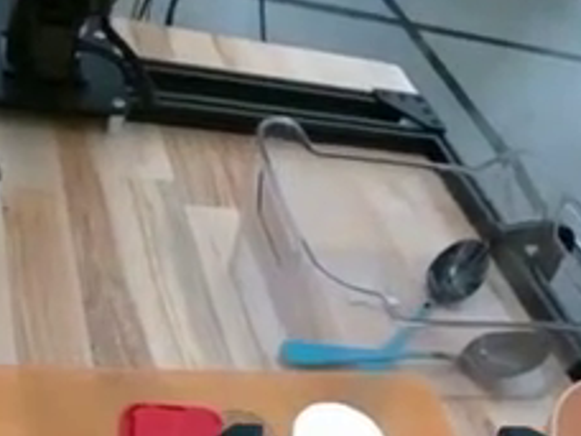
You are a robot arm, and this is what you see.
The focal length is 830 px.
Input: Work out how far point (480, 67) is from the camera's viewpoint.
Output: 3.638 meters
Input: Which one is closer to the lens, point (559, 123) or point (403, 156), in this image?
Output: point (403, 156)
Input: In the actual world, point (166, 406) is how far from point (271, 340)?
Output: 0.185 meters
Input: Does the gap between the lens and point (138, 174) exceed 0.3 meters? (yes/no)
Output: yes
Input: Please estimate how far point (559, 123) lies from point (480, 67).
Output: 0.433 meters
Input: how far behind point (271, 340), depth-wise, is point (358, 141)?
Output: 0.247 meters
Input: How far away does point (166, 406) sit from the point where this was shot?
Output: 0.376 meters
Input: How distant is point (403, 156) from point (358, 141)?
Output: 0.050 meters
